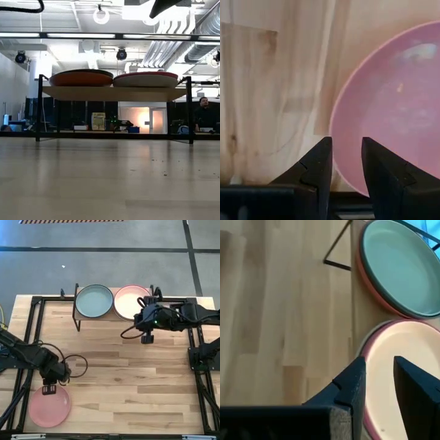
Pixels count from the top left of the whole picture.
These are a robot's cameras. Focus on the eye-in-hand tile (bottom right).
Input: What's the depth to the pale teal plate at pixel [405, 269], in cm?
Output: 34.1 cm
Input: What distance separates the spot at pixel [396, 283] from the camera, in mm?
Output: 320 mm
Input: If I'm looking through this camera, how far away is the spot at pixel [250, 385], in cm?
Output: 35.8 cm
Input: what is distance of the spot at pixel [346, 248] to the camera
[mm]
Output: 525 mm
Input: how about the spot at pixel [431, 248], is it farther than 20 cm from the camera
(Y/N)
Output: Y
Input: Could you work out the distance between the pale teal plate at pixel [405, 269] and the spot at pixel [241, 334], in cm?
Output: 31.2 cm
